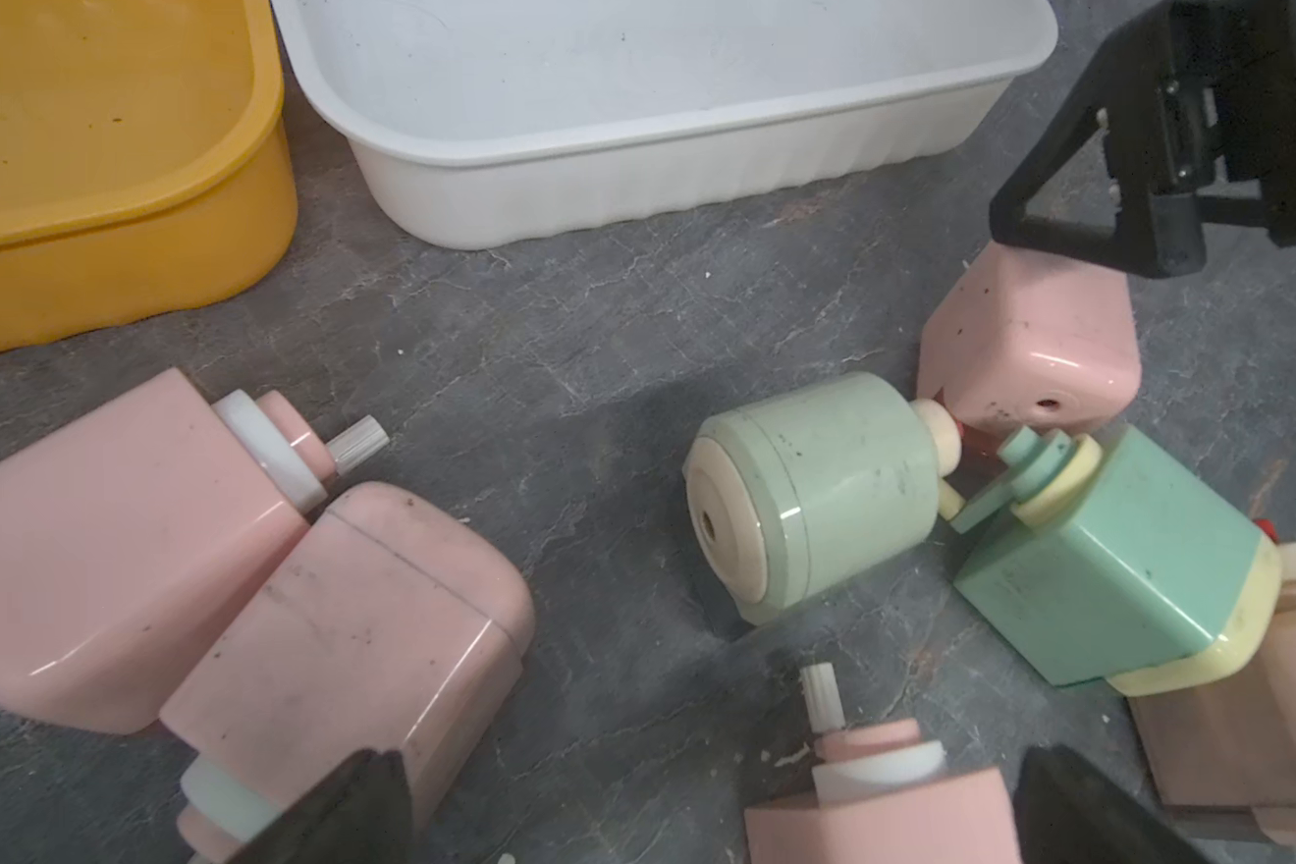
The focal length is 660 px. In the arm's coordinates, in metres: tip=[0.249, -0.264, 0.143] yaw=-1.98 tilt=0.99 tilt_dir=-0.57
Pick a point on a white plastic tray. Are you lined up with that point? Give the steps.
White plastic tray: pixel (612, 13)
Going straight down, the gripper lands at: (611, 783)
Gap right in the picture: about -0.024 m
Gap up in the picture: about 0.359 m
Picture right, in the arm's axes = (cos(yaw), sin(yaw)) = (cos(-1.98), sin(-1.98)) = (-0.398, -0.917)
Picture up, in the arm's axes = (-sin(yaw), cos(yaw)) = (0.917, -0.398)
Move = gap right * picture right + gap up * picture up = -0.024 * (-0.398, -0.917) + 0.359 * (0.917, -0.398) = (0.339, -0.121) m
New position = tip + move = (0.249, -0.264) + (0.339, -0.121) = (0.588, -0.385) m
Distance to move = sqrt(0.339^2 + (-0.121)^2) = 0.360 m
Lined up (within 0.02 m)? 0.360 >= 0.02, so no
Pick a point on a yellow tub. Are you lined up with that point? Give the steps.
Yellow tub: pixel (29, 152)
Going straight down, the gripper lands at: (611, 783)
Gap right in the picture: about -0.247 m
Gap up in the picture: about 0.209 m
Picture right, in the arm's axes = (cos(yaw), sin(yaw)) = (cos(-1.98), sin(-1.98)) = (-0.398, -0.917)
Picture up, in the arm's axes = (-sin(yaw), cos(yaw)) = (0.917, -0.398)
Move = gap right * picture right + gap up * picture up = -0.247 * (-0.398, -0.917) + 0.209 * (0.917, -0.398) = (0.290, 0.143) m
New position = tip + move = (0.249, -0.264) + (0.290, 0.143) = (0.539, -0.121) m
Distance to move = sqrt(0.290^2 + 0.143^2) = 0.323 m
Lined up (within 0.02 m)? 0.323 >= 0.02, so no
